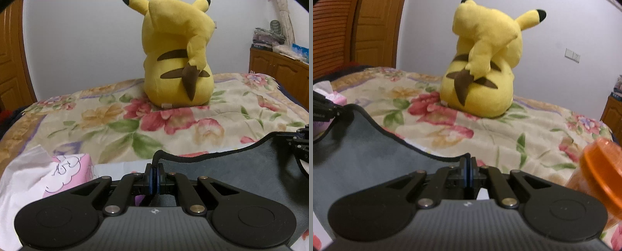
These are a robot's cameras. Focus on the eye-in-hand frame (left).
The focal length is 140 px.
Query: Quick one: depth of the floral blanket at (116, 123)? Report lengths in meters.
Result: 0.369 meters
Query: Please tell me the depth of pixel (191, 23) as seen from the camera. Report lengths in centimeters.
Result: 27.5 centimeters
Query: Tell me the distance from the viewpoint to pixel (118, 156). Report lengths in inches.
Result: 10.7 inches
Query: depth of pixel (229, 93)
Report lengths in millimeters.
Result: 510 millimeters
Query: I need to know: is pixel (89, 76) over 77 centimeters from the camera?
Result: Yep
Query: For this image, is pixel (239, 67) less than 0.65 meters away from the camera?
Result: Nope
